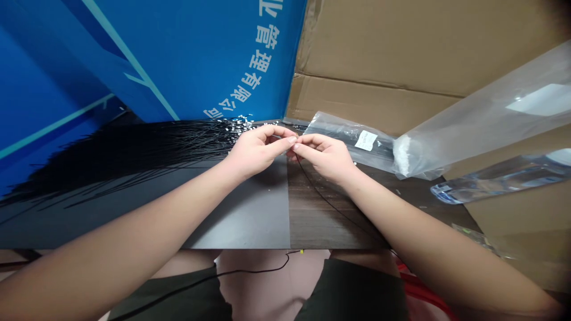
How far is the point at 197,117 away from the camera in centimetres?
39.4

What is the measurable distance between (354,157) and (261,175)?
0.851ft

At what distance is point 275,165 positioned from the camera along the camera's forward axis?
339 millimetres

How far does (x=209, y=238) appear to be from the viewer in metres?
0.217

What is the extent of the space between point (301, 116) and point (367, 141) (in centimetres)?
22.4

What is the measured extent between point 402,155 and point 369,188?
9.42 inches

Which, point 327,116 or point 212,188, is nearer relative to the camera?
point 212,188

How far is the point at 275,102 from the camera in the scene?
0.428 m

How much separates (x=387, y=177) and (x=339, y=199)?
16.8 centimetres

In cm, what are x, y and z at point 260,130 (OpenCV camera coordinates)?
(-3.0, -6.2, 21.4)

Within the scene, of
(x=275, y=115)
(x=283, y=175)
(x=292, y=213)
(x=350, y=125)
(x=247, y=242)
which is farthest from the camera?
(x=275, y=115)

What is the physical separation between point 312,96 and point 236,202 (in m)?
0.397

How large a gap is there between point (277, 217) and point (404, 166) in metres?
0.342

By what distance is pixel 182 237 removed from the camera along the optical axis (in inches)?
7.34

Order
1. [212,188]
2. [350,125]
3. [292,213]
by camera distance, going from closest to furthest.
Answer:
[212,188], [292,213], [350,125]

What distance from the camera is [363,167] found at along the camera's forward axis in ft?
1.222

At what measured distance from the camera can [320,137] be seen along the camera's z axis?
0.242 meters

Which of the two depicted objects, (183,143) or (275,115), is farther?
(275,115)

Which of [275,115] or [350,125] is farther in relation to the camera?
[275,115]

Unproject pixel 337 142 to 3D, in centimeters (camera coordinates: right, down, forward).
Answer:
(9.4, -4.0, 23.2)

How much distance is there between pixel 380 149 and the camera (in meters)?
0.435

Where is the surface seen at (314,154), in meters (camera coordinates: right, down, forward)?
(0.055, -0.015, 0.225)

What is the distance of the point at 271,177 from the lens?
1.026 ft
